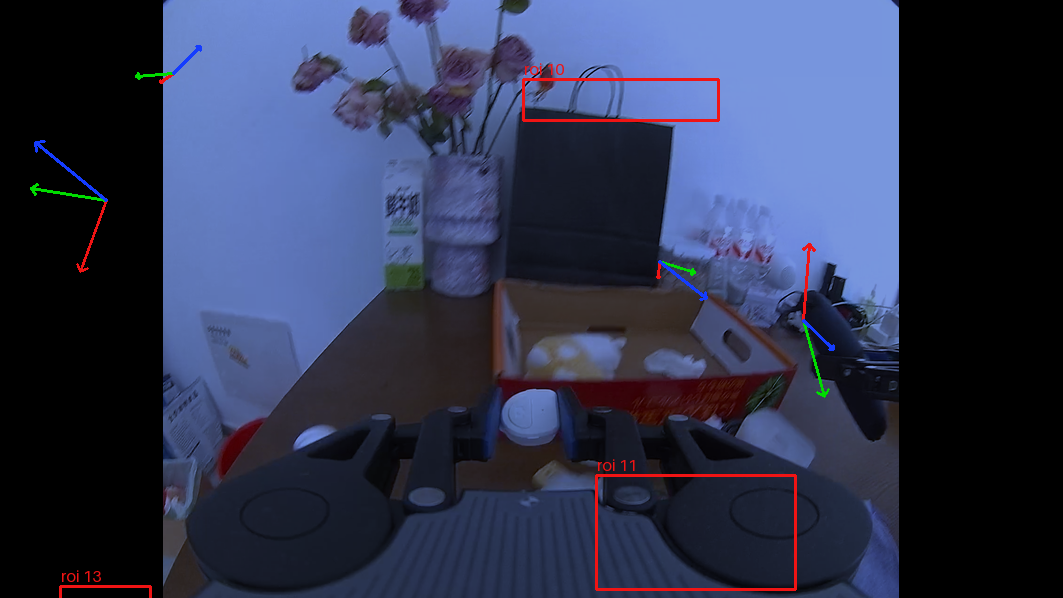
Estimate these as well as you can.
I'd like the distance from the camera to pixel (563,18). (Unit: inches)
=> Estimated at 20.0 inches.
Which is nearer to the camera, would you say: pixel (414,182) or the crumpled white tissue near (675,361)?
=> The crumpled white tissue near (675,361) is closer.
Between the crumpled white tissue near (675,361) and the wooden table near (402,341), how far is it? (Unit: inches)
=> 13.6 inches or so.
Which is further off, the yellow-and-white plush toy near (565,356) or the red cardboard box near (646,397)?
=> Looks like the yellow-and-white plush toy.
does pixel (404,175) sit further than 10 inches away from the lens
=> Yes.
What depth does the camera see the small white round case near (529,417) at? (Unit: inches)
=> About 4.9 inches from the camera.
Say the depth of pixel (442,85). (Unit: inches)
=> Depth: 15.3 inches.
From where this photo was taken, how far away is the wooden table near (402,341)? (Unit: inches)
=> Looks like 17.4 inches.
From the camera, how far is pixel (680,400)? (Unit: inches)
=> Estimated at 11.4 inches.
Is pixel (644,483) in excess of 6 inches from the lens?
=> No.
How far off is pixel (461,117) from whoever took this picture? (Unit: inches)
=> Depth: 17.9 inches.
